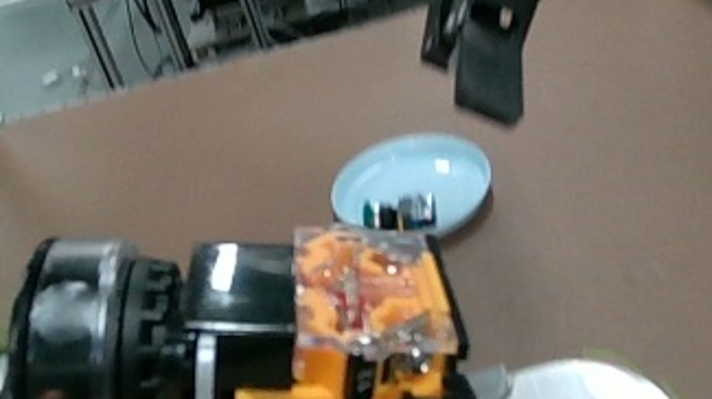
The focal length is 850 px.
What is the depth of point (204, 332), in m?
0.121
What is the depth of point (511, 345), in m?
0.759
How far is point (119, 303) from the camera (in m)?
0.128
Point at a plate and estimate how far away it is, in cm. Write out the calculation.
Location: (443, 165)
Opposite edges: (340, 172), (488, 191)
Apparent size = √((488 - 340)² + (191 - 172)²) = 149 px
Actual size ≈ 17.9 cm
Distance from the camera = focal length × actual size / apparent size = 850 × 17.9 / 149 = 102.1 cm
